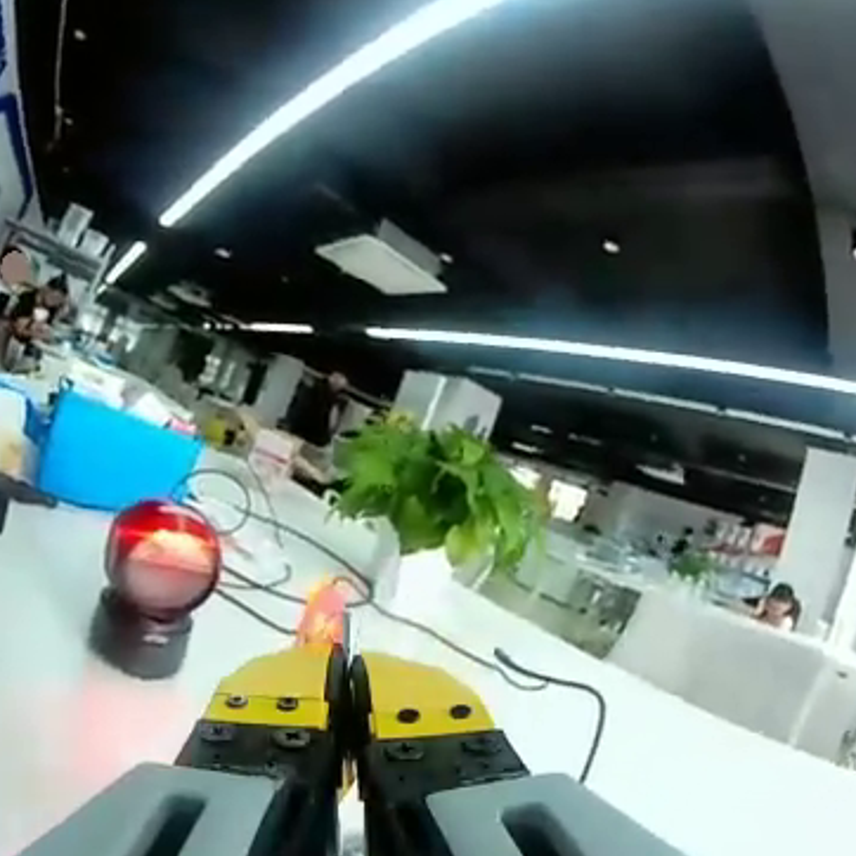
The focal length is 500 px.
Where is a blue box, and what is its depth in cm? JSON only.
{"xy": [109, 462], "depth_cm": 61.6}
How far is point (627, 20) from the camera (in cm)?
134.1
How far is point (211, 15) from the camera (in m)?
2.067
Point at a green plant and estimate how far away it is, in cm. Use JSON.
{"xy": [441, 485], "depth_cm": 75.3}
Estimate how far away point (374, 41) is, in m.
1.763
